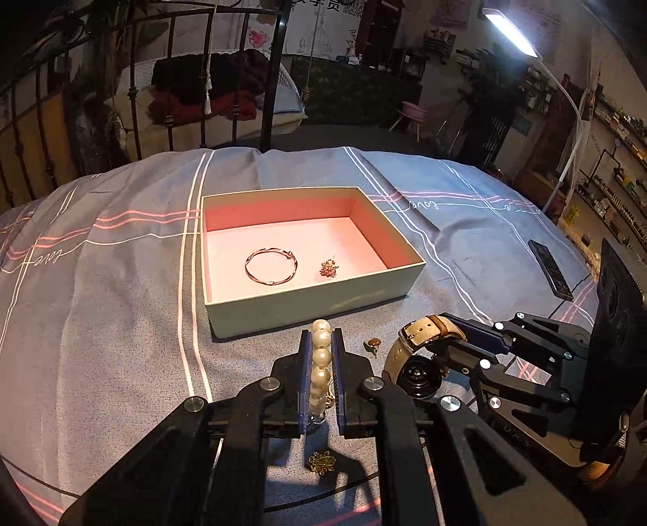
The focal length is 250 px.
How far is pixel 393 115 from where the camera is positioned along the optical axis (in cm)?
251.2

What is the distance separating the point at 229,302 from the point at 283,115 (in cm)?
138.2

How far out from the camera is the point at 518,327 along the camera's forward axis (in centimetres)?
13.4

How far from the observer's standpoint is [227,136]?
1.087 metres

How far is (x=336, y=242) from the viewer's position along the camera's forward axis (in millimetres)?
302

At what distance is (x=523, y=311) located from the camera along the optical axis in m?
0.270

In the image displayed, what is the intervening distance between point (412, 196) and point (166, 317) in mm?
416

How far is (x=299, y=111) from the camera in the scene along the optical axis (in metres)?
1.236

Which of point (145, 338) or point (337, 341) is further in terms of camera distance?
point (145, 338)

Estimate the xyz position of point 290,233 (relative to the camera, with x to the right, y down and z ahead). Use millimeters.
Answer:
(-40, -48, 298)

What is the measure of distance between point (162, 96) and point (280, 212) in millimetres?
1303

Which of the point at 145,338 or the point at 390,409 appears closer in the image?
the point at 390,409

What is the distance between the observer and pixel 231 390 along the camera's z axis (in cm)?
15.9

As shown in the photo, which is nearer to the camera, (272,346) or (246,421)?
(246,421)

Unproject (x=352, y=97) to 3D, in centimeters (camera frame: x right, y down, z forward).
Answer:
(30.8, -183.9, 213.4)

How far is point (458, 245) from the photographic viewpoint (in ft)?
1.116

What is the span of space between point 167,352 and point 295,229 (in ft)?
0.670

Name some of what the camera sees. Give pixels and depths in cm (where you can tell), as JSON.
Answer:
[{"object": "gold flower charm", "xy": [322, 462], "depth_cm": 13.0}, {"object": "black phone", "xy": [550, 269]}, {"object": "small brown earring", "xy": [373, 344], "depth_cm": 20.5}, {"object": "small gold charm", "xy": [330, 268], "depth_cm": 26.0}, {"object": "pale green box", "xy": [316, 304], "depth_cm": 20.1}, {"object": "thin bangle", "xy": [270, 265]}]
